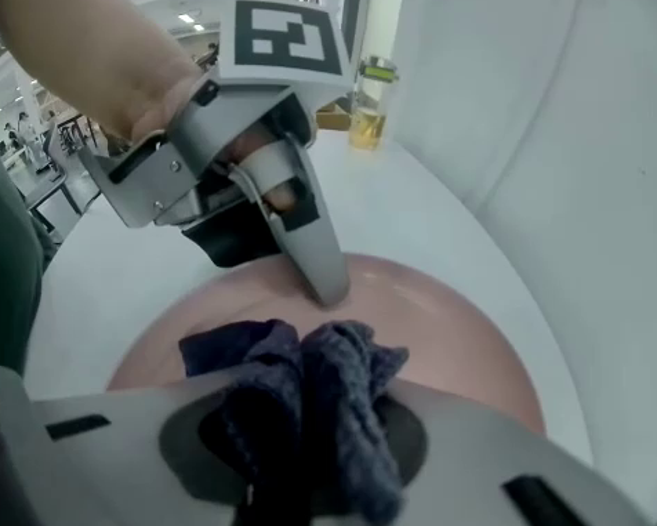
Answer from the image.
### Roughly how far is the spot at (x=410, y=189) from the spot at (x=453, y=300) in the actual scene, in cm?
23.2 centimeters.

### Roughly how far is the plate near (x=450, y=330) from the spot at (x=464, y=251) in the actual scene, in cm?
15.0 centimeters.

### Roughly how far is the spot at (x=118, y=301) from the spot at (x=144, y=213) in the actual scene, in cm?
12.6 centimeters.

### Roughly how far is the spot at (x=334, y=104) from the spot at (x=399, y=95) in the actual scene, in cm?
22.5 centimeters.

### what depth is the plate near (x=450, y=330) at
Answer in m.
0.146 meters.

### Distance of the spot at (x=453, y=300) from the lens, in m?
0.149 meters.

